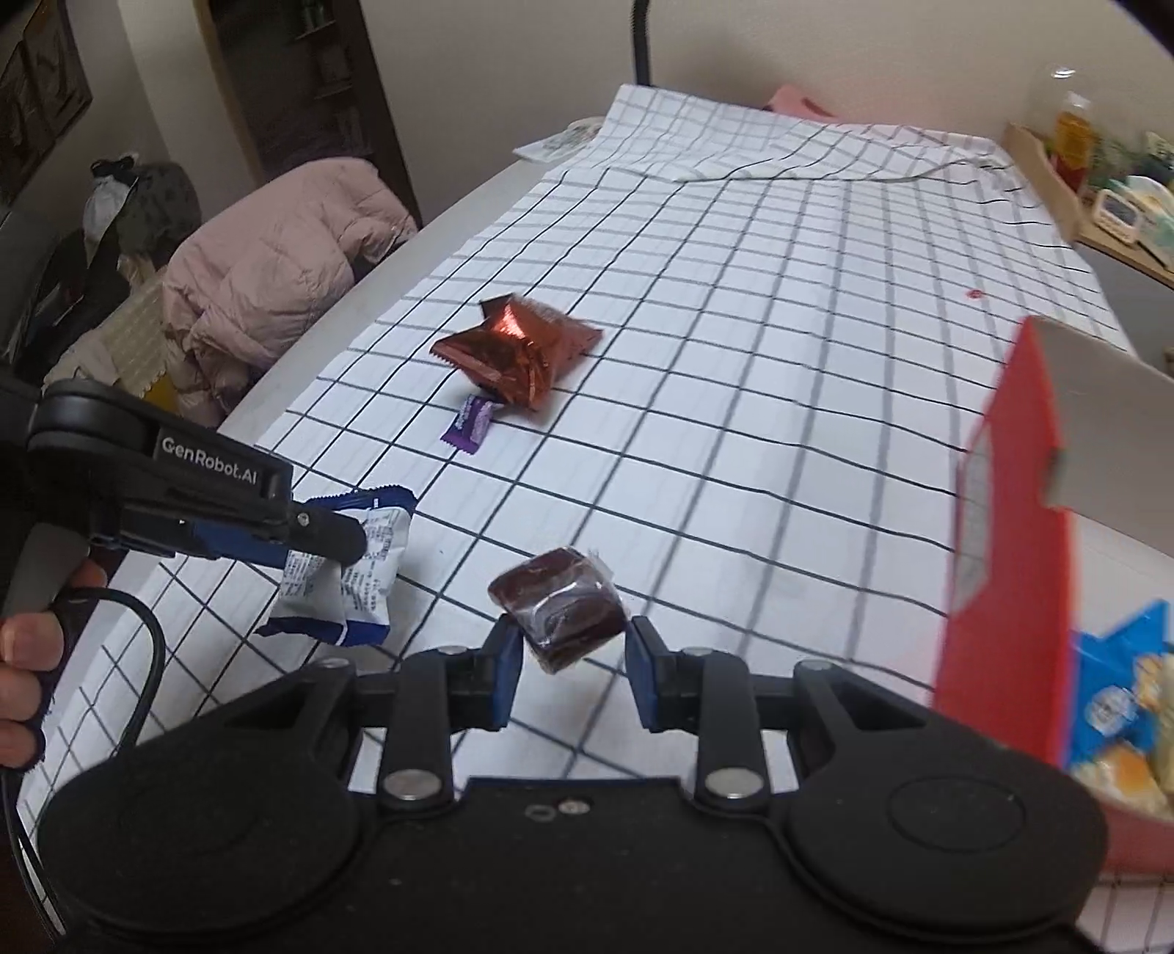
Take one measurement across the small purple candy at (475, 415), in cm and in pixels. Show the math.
Real span ≈ 3.8 cm
Opposite edges: (456, 448), (487, 396)
Apparent span = √((487 - 456)² + (448 - 396)²) = 61 px
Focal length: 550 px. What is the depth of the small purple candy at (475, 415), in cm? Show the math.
Depth = focal length · real span / apparent span = 550 · 3.8 / 61 = 34.3 cm
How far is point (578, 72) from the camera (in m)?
0.813
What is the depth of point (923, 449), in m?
0.278
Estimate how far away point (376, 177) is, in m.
0.924
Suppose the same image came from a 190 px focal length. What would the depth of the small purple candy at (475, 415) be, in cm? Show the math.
Depth = focal length · real span / apparent span = 190 · 3.8 / 61 = 11.8 cm
